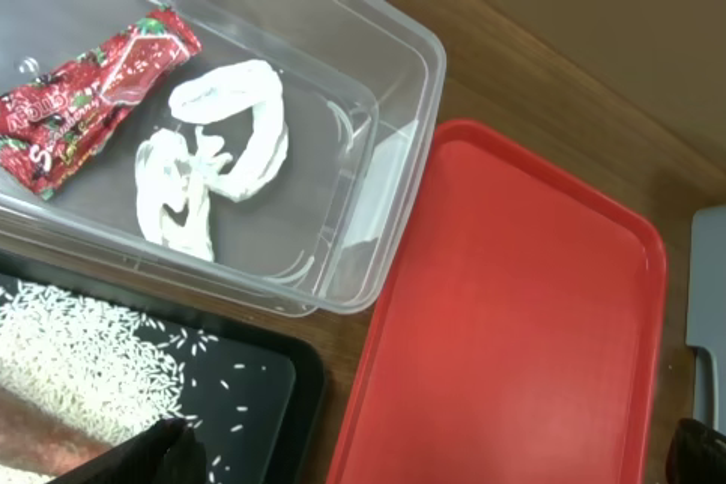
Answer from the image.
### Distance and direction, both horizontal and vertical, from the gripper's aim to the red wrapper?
Left by 22 centimetres and up by 3 centimetres.

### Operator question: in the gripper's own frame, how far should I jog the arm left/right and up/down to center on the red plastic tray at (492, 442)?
Right by 5 centimetres and down by 23 centimetres.

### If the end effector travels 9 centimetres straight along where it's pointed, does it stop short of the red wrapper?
Yep.

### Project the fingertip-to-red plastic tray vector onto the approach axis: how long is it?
23 centimetres.

